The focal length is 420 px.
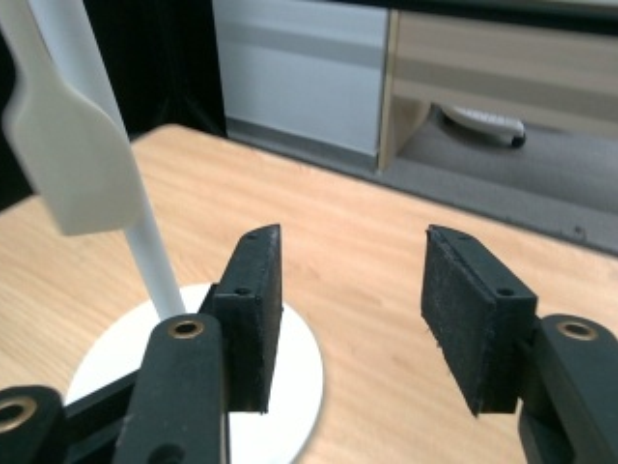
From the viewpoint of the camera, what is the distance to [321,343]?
1.264 feet

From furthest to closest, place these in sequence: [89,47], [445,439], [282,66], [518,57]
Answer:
[282,66] → [518,57] → [445,439] → [89,47]

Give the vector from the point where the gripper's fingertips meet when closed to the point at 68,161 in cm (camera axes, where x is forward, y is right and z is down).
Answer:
(7.8, -11.9, -3.8)

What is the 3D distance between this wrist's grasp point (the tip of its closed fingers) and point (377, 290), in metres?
0.329

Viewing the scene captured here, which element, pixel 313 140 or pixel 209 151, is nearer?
pixel 209 151

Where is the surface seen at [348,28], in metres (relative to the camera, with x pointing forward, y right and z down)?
(1.402, 0.134, -0.685)

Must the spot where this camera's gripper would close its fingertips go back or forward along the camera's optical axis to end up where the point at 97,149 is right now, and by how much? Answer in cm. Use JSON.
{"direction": "forward", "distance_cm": 8.2}

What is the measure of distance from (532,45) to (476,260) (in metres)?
1.377

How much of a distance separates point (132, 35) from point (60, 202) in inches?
67.13

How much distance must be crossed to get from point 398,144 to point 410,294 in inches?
57.22

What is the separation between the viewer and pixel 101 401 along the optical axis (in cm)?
6.3

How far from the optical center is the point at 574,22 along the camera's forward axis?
84.3 cm

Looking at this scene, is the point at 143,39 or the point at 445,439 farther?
the point at 143,39

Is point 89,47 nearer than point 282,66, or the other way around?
point 89,47

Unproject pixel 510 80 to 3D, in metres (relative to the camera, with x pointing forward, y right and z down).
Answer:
(1.269, 0.620, -0.466)

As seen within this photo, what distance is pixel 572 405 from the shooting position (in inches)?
2.14

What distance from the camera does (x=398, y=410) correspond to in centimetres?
33.4

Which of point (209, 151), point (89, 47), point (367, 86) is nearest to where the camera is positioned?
point (89, 47)

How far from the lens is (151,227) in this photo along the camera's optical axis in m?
0.243

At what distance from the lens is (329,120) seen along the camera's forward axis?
1.654 metres

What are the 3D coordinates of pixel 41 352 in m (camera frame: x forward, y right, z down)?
(0.386, -0.244, 0.110)

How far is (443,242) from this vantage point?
9.5cm

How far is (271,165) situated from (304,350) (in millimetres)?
330

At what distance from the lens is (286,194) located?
0.566 m

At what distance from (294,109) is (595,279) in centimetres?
142.6

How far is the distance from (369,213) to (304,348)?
0.726 feet

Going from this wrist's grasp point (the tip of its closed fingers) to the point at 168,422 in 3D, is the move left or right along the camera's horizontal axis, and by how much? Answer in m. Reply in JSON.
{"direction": "left", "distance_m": 0.028}
